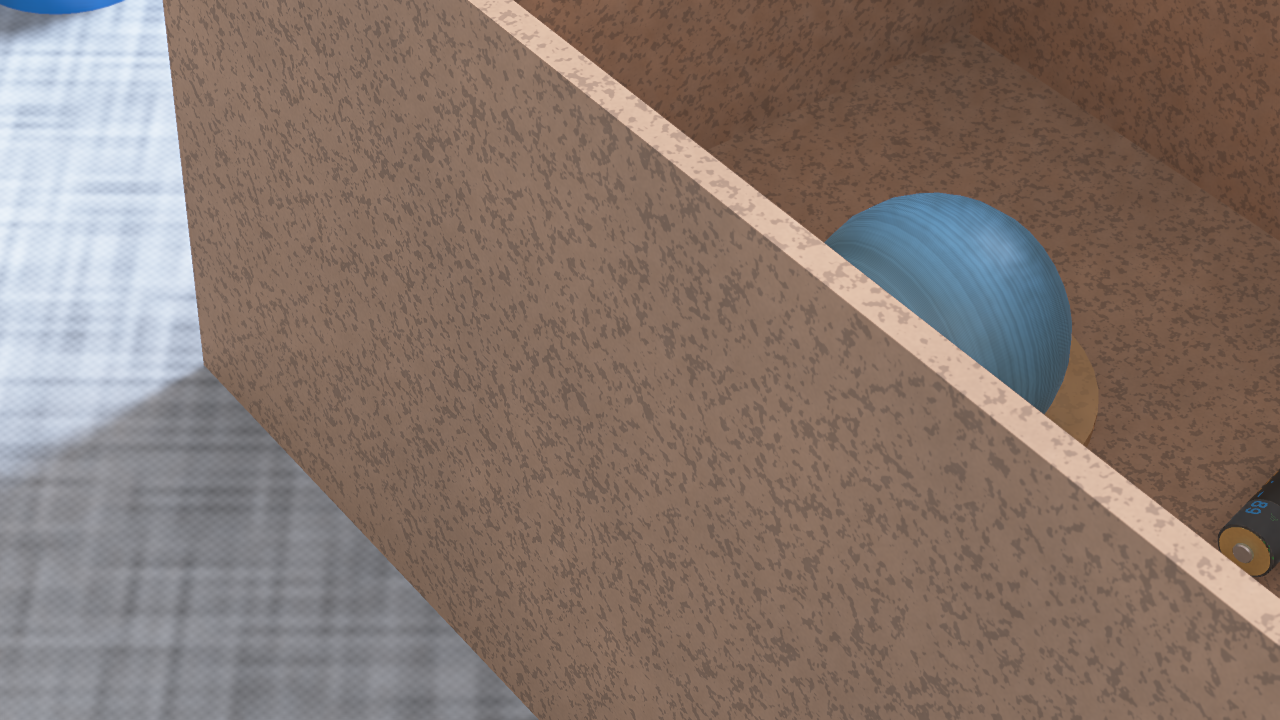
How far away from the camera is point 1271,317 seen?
628 mm

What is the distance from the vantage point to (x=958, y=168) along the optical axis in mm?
671

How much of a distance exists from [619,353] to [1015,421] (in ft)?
0.329

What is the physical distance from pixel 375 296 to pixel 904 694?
0.159 metres

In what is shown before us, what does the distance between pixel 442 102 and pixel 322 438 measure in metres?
0.136

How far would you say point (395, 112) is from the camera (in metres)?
0.465

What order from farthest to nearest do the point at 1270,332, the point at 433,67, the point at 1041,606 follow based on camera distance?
the point at 1270,332 > the point at 433,67 > the point at 1041,606

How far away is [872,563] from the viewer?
39.1 cm

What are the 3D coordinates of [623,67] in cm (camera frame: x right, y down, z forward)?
(-0.4, -7.5, 63.3)

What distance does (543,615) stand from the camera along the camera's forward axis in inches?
19.74

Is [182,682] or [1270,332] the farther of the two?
[1270,332]

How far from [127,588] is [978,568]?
246 mm

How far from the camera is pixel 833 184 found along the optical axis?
2.178ft

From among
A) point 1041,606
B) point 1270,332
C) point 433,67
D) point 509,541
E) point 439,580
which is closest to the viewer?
point 1041,606

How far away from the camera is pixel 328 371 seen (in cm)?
54.2

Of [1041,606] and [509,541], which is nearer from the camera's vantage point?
[1041,606]

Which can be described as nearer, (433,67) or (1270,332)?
(433,67)

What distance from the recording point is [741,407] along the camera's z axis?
1.329 feet

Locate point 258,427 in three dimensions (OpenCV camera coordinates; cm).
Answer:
(-9.2, 1.6, 58.9)

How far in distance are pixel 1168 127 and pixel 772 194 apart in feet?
0.362

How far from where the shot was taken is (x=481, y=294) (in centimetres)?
46.6

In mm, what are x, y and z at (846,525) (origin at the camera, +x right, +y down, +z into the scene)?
(33, 26, 393)

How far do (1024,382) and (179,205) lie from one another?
0.240 meters
